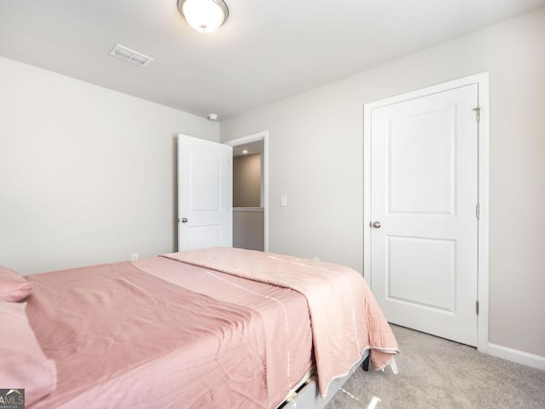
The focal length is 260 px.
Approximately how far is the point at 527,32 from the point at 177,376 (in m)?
2.83

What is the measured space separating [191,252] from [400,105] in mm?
2273

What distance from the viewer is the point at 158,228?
341 cm

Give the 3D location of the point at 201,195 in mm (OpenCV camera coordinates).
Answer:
(-959, -117, 3559)

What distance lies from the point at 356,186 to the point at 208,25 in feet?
6.11

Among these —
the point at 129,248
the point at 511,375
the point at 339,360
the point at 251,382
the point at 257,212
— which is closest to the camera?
the point at 251,382

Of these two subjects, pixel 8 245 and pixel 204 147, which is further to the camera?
pixel 204 147

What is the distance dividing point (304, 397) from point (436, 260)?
165 cm

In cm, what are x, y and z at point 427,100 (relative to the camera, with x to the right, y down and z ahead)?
(131, -88, 225)

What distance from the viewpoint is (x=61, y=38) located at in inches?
81.0

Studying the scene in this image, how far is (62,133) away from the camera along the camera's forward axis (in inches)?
104

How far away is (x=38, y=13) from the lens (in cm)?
179

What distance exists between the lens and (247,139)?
372 cm

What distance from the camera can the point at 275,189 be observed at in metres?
3.39

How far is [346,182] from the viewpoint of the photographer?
108 inches

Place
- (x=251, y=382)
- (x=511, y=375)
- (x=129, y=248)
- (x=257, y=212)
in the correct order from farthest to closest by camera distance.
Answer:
(x=257, y=212) > (x=129, y=248) > (x=511, y=375) > (x=251, y=382)

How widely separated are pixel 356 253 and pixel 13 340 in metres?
2.52

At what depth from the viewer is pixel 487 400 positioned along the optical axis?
147 cm

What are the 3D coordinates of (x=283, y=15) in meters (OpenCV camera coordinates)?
(0.07, -1.31, 1.84)

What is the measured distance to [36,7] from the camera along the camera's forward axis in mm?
1730

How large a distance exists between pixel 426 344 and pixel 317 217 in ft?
4.86

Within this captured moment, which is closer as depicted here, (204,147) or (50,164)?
(50,164)

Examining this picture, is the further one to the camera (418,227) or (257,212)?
(257,212)
